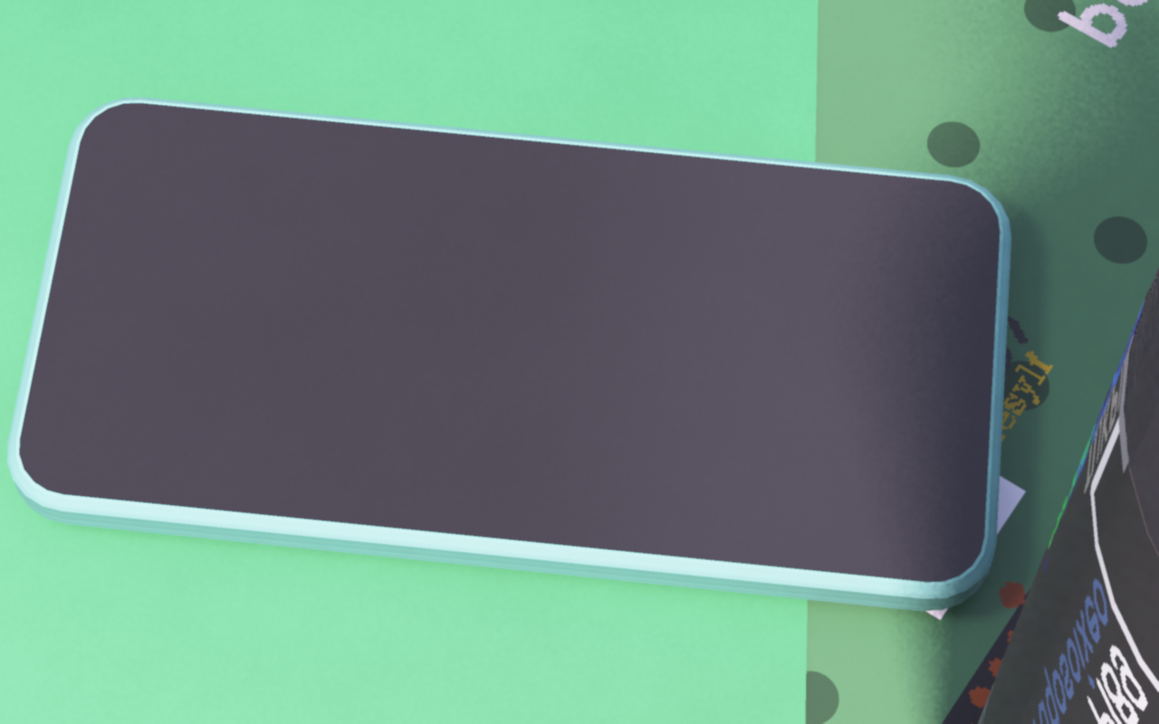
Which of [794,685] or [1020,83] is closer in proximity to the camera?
[794,685]

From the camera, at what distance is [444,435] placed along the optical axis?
45.4 centimetres

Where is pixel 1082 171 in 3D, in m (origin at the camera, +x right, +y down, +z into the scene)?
(0.080, -0.030, 0.485)

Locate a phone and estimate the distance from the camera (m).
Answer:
(521, 354), 0.460 m

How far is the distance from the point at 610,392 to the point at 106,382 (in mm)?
76

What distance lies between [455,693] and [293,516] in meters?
0.035

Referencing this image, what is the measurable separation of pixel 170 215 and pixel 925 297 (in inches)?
4.60

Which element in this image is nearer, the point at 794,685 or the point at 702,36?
the point at 794,685

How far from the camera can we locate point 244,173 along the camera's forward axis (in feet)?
1.554

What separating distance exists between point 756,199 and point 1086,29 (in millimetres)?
67

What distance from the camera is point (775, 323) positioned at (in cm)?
46.3

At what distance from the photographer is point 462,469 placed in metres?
0.452

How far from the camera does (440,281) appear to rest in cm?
46.6

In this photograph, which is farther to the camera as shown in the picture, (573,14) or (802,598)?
(573,14)

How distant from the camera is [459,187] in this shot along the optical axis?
47.3 cm

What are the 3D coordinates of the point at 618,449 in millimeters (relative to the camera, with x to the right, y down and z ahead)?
(6, 13, 454)

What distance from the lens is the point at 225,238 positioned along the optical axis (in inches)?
18.45

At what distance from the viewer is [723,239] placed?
1.540ft
